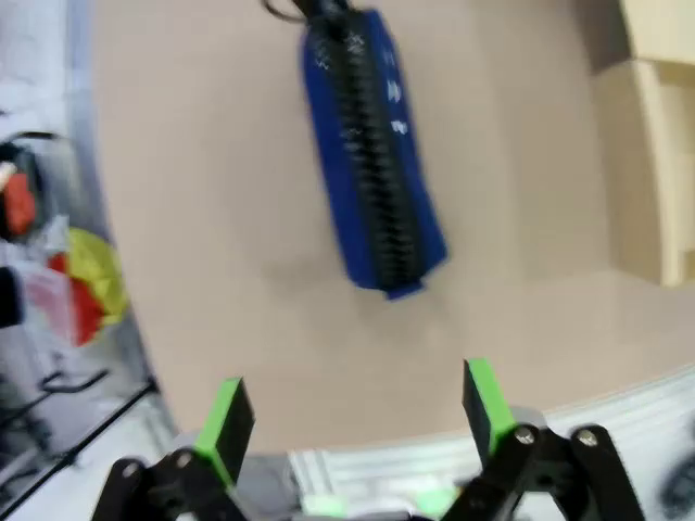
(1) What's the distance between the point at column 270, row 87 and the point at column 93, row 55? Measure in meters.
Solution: I get 0.222 m.
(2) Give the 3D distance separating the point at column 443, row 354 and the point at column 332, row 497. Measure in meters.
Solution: That's roughly 0.356 m.
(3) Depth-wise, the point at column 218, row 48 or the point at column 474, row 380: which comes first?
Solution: The point at column 474, row 380.
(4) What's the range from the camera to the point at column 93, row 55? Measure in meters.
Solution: Around 0.325 m.
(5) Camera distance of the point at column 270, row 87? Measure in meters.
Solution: That's 0.323 m.
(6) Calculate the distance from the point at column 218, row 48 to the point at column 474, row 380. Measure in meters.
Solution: 0.349 m or so.
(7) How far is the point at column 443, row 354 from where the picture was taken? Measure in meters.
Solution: Close to 0.360 m.
